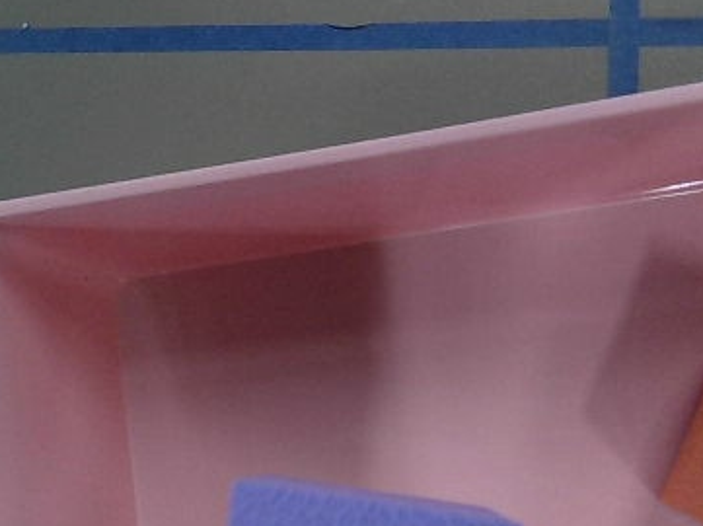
i need the depth for the spot at pixel (242, 6)
=> about 34.2 cm
i need the depth for the spot at pixel (193, 338)
=> about 32.6 cm
i need the depth for the spot at pixel (34, 115)
=> about 34.5 cm
i need the depth for the spot at pixel (246, 429)
=> about 32.1 cm
i need the depth for the spot at pixel (49, 509)
=> about 25.8 cm
